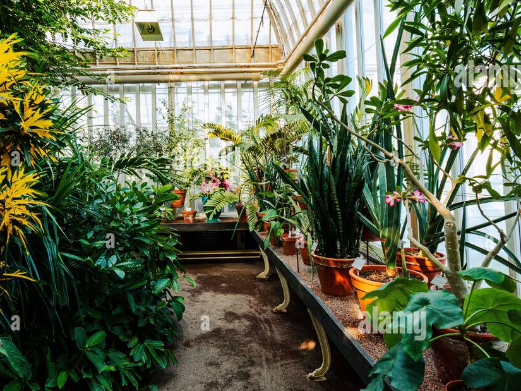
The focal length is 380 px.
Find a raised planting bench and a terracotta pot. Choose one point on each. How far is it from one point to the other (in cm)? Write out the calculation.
Raised planting bench: pixel (338, 336), depth ≈ 165.8 cm
Terracotta pot: pixel (370, 285), depth ≈ 162.8 cm
Offset across the image ≈ 26.3 cm
Depth offset = 165.8 − 162.8 = 3.0 cm
Distance = √(offset across the image² + depth offset²) = √(26.3² + 3.0²) = 26.5 cm
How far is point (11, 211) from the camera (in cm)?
123.5
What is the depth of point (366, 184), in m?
2.038
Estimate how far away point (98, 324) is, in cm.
208.2
